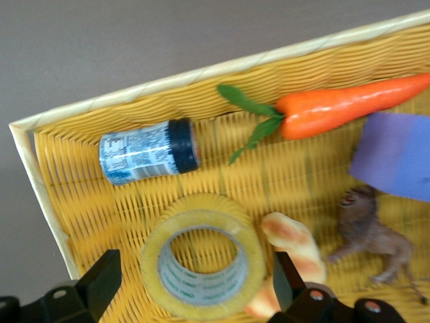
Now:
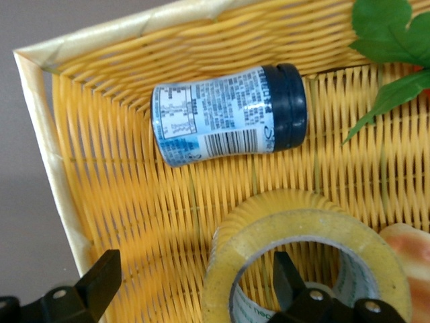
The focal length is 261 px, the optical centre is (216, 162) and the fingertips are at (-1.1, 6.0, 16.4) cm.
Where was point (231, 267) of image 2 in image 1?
[156, 246]
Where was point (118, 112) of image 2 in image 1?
[81, 148]
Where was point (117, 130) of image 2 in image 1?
[82, 161]
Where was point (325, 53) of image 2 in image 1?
[214, 107]
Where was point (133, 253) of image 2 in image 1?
[99, 240]
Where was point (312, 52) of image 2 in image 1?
[205, 108]
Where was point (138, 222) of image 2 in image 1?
[101, 219]
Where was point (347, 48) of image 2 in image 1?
[227, 104]
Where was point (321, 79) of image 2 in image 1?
[218, 119]
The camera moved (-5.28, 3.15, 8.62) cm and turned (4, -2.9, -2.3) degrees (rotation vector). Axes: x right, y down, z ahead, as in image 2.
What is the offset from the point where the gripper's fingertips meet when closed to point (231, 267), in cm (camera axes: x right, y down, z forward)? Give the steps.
Same point in image 1: (156, 246)
Lens distortion: small
With the camera's turn undone = (156, 246) rotated by (-4, 2.9, 2.3) degrees = (165, 263)
Disparity in x = 165 - 231 = -66 px
Pixels from centre = 165 - 216 = -51 px
Depth = (focal length * move right - pixels from centre * move ahead) / disparity = (261 * (-5.28) - (-51) * 8.62) / (-66) = (-1378.08 - (-439.62)) / (-66) = -938.46 / (-66) = 14.2 cm
Right of the camera = (x - centre x) * depth / focal length = (231 - 216) * 14.2 / 261 = 0.8 cm
Down from the camera = (y - centre y) * depth / focal length = (267 - 162) * 14.2 / 261 = 5.7 cm
Offset = (right, down, depth) - fingertips = (0.8, 5.7, 14.2) - (-1.1, 6.0, 16.4) = (1.9, -0.3, -2.2) cm
Would closing now pinch that exact spot? yes
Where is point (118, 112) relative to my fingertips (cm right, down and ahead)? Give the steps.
Same point in image 1: (81, 148)
Lens distortion: small
With the camera's turn undone = (81, 148) rotated by (-4, 2.9, 2.3) degrees = (98, 161)
Disparity in y = 161 - 112 = 49 px
Pixels from centre = 161 - 162 = -1 px
Depth = (focal length * move down - pixels from centre * move ahead) / disparity = (261 * 3.15 - (-1) * 8.62) / 49 = (822.15 - (-8.62)) / 49 = 830.77 / 49 = 17.0 cm
Right of the camera = (x - centre x) * depth / focal length = (118 - 216) * 17.0 / 261 = -6.4 cm
Down from the camera = (y - centre y) * depth / focal length = (112 - 162) * 17.0 / 261 = -3.3 cm
Offset = (right, down, depth) - fingertips = (-6.4, -3.3, 17.0) - (-1.1, 6.0, 16.4) = (-5.3, -9.3, 0.6) cm
Would closing now pinch that exact spot? no
